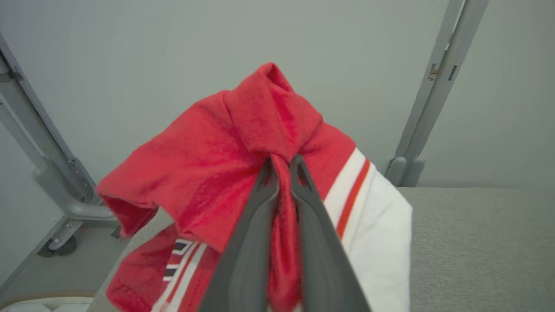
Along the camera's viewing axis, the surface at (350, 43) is 44.4 cm out.
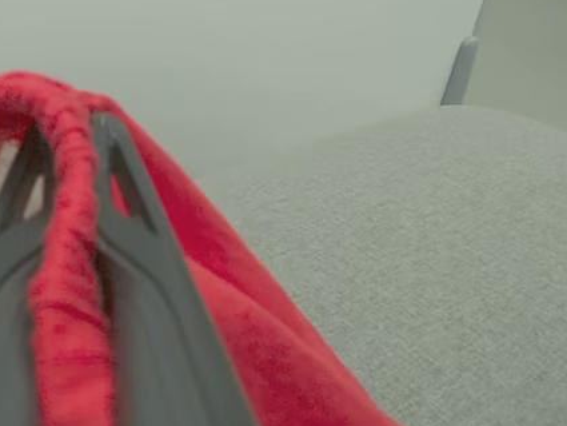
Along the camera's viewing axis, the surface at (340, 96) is 101.2 cm out.
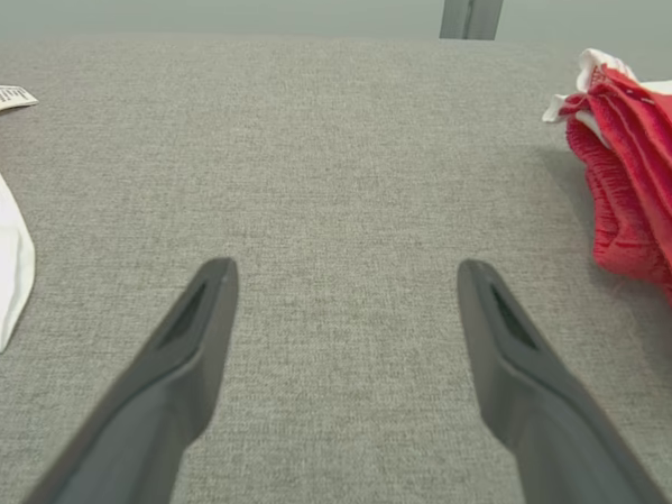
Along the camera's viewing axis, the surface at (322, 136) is 28.7 cm out.
